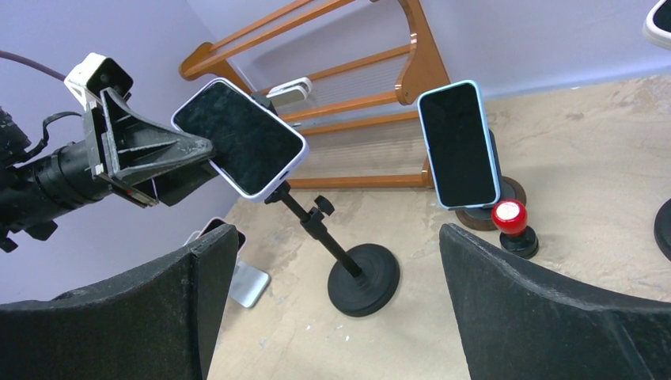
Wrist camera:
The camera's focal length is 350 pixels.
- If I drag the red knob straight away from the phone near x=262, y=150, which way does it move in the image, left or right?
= right
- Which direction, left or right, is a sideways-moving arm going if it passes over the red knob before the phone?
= left
